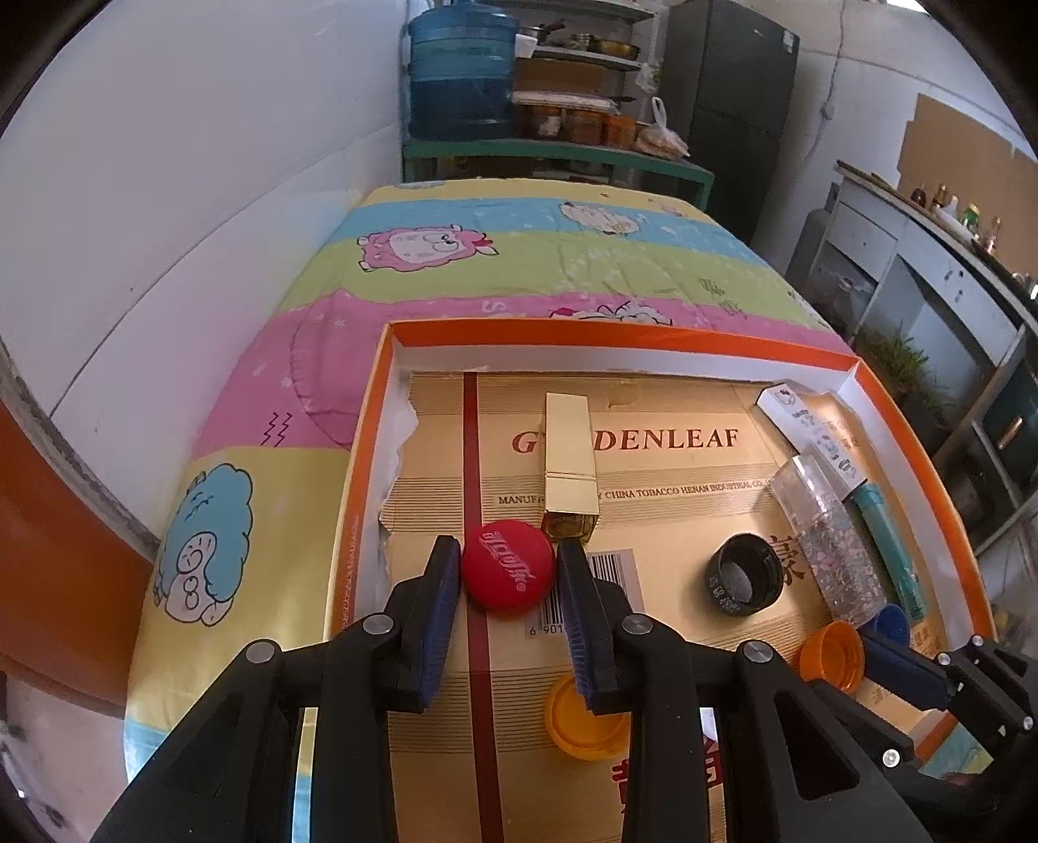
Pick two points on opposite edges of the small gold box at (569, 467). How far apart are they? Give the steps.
Real size ~ 1.7 cm
Edge pixels: (545, 467), (595, 468)
Apparent size = sqrt((595 - 545)**2 + (468 - 467)**2) = 50 px
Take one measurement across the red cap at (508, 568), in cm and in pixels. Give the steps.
Real size ~ 2.9 cm
Edge pixels: (508, 519), (508, 612)
Apparent size = 612 - 519 = 93 px
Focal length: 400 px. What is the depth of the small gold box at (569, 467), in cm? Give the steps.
Distance from the camera = focal length * real size / apparent size = 400 * 1.7 / 50 = 13.6 cm
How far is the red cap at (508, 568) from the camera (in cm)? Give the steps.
Distance from the camera = focal length * real size / apparent size = 400 * 2.9 / 93 = 12.5 cm
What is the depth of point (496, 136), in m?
0.77
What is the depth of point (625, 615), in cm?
8.4
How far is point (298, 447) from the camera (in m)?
0.16
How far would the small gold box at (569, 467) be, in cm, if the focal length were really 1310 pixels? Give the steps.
Distance from the camera = focal length * real size / apparent size = 1310 * 1.7 / 50 = 44.5 cm
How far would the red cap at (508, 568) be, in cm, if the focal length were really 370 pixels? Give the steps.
Distance from the camera = focal length * real size / apparent size = 370 * 2.9 / 93 = 11.5 cm
